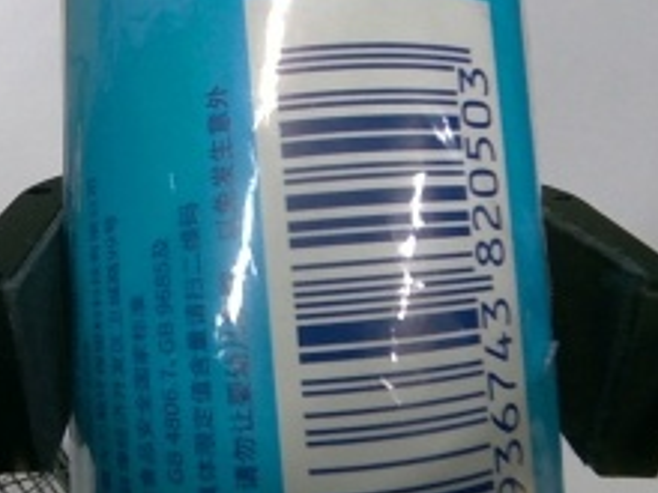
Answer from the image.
[request] What's the depth to pixel (x=426, y=237) in millimetres?
[reply] 69 millimetres.
[request] Where in the image can you see a white barcode label?
[reply] (x=387, y=312)
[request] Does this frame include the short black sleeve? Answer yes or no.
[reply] No.
